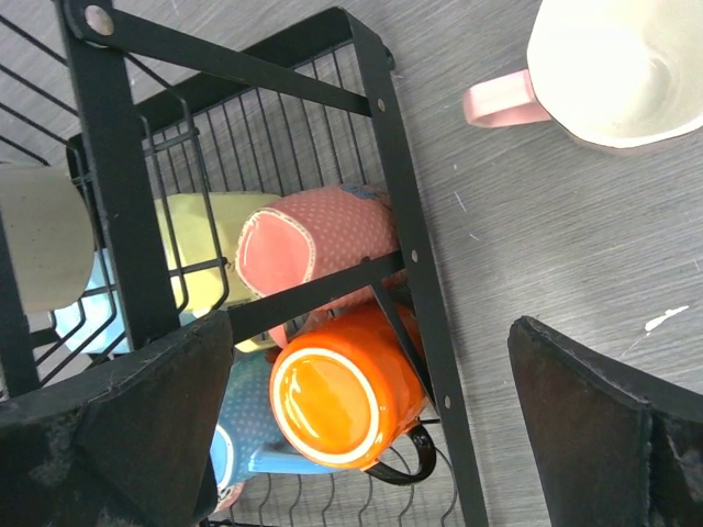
The left/right gap between the gripper fingers and the light blue mug at 253,450 measures 7.3 cm to the left.
The left/right gap between the gripper fingers and the orange cup at 347,390 measures 1.4 cm to the left.
The left/right gap between the gripper fingers and the dish rack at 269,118 measures 8.5 cm to the left.
Depth-wise, along the approach, the dish rack lies in front of the fingers by 26.1 cm.
